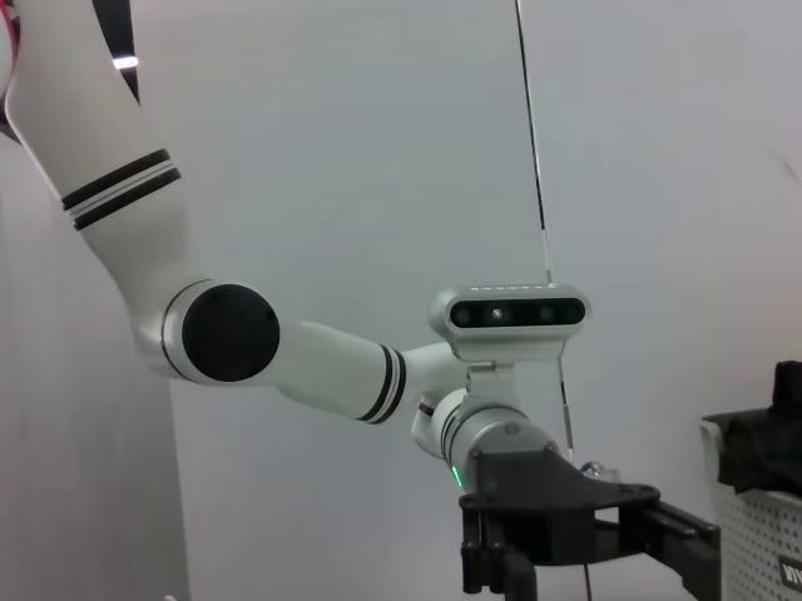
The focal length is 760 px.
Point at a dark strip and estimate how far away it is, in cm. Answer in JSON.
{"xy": [159, 182], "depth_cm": 47.3}
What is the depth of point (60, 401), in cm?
214.6
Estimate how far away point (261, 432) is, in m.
0.759
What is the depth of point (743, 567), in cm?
56.3
